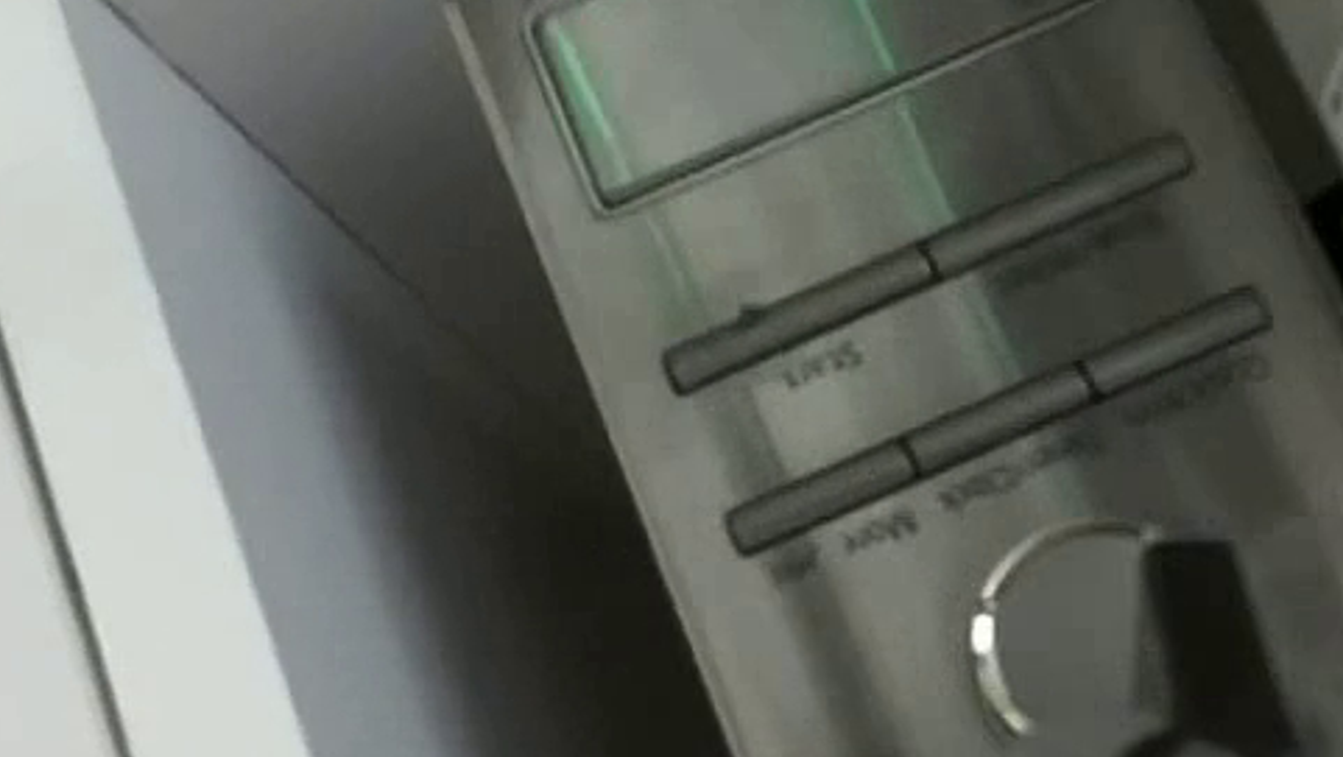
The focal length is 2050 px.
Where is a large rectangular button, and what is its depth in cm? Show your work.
Location: (1034, 403)
Edge pixels: (915, 457), (1086, 381)
Span in pixels = sqrt((1086 - 915)**2 + (457 - 381)**2) = 187 px
Physical span ~ 2.2 cm
Distance from the camera = focal length * physical span / span in pixels = 2050 * 2.2 / 187 = 24.1 cm
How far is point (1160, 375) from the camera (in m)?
0.241
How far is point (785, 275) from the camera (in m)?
0.249
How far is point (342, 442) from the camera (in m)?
0.299
